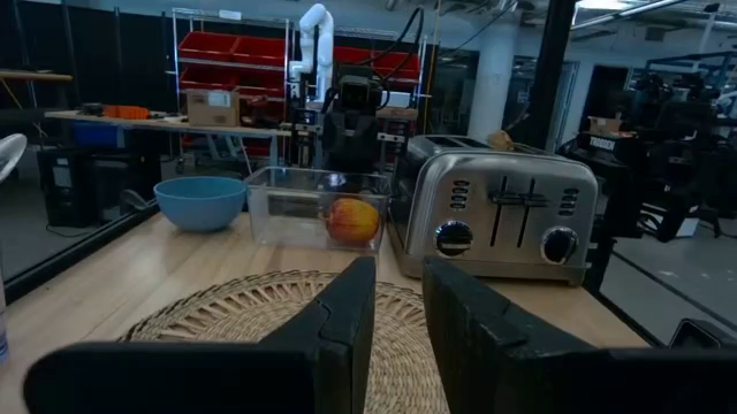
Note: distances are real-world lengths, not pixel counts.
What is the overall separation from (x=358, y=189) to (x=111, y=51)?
15.557 feet

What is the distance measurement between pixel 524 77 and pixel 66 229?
527.5 centimetres

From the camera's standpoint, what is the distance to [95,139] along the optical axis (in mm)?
2940

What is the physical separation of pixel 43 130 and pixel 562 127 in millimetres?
5855

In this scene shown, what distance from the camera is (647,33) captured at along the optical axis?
466.0 cm

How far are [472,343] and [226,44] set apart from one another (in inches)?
198.71

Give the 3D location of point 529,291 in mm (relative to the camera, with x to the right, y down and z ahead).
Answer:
(229, 117, 537)

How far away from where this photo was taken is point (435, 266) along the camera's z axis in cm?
9.7

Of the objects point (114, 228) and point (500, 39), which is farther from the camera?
point (500, 39)

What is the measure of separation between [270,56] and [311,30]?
81.09 inches

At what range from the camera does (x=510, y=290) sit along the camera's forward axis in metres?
0.532

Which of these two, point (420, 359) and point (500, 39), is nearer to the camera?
point (420, 359)

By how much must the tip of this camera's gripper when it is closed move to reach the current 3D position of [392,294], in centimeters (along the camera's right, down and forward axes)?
(1.7, 9.1, 37.5)

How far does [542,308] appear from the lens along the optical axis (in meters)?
0.495

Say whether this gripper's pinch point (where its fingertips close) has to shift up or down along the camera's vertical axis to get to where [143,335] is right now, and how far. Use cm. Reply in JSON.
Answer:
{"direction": "down", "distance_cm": 10.4}

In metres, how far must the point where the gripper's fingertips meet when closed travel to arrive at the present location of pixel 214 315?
0.362

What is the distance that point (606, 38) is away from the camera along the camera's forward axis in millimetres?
4767

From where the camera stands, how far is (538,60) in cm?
70.4

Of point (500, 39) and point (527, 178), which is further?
point (500, 39)

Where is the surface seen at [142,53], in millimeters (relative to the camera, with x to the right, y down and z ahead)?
(-2593, -1782, 4185)

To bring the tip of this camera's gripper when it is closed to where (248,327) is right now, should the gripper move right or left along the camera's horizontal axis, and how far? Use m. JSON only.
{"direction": "left", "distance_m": 0.141}

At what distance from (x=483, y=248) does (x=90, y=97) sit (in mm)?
4951

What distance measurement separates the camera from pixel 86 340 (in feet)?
1.172

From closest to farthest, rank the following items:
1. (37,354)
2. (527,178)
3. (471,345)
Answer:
(471,345)
(37,354)
(527,178)

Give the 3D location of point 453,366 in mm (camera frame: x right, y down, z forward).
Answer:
(18, 34, 81)

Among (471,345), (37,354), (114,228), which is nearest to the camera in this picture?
(471,345)

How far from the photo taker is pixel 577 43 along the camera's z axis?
15.874 ft
